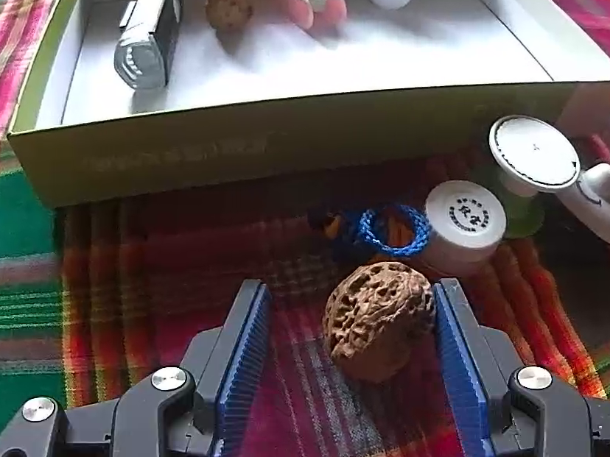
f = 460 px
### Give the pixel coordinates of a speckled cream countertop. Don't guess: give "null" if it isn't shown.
null

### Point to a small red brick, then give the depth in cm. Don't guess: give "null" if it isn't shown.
null

